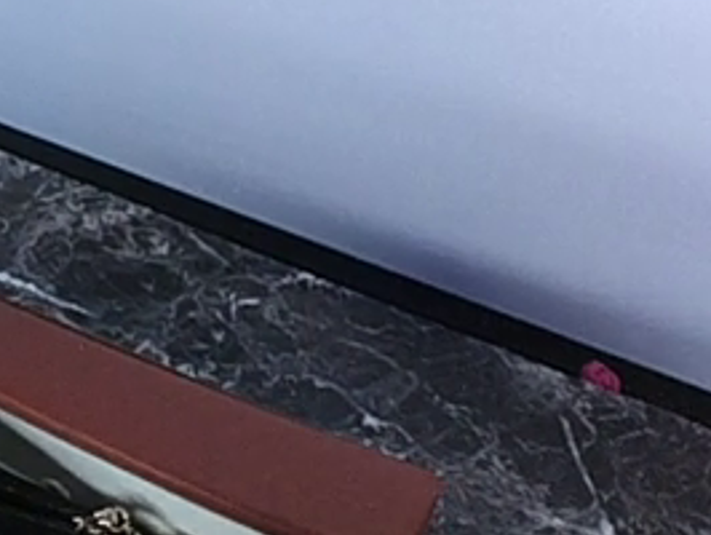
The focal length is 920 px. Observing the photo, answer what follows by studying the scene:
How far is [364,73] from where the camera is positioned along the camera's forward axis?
425 millimetres

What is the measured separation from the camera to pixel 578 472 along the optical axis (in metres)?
0.404

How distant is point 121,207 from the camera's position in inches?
19.99

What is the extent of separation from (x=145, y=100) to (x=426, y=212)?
17.3 cm

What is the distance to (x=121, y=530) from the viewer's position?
6.81 inches

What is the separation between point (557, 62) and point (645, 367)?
6.91 inches

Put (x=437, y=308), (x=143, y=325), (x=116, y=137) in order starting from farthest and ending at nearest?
(x=116, y=137) → (x=437, y=308) → (x=143, y=325)

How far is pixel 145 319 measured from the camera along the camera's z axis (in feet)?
1.490

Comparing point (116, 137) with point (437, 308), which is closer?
point (437, 308)

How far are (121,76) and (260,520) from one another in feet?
1.293

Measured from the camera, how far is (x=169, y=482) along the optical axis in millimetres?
161

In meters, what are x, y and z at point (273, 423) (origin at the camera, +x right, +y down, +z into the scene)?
(-0.015, 0.030, 0.174)

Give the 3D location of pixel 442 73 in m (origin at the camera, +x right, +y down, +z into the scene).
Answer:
(0.040, -0.086, 0.407)

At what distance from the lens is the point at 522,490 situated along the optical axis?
397 millimetres

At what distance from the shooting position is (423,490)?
0.546ft

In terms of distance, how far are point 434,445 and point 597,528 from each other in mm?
83

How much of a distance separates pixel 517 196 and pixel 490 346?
0.241ft

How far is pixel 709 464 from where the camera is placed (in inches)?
16.03

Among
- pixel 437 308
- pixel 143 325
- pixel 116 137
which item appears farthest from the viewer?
pixel 116 137

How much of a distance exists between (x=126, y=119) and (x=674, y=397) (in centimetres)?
34.5

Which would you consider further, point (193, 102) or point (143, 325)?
point (193, 102)

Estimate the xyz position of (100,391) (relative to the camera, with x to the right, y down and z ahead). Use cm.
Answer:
(-4.9, 2.5, 17.3)
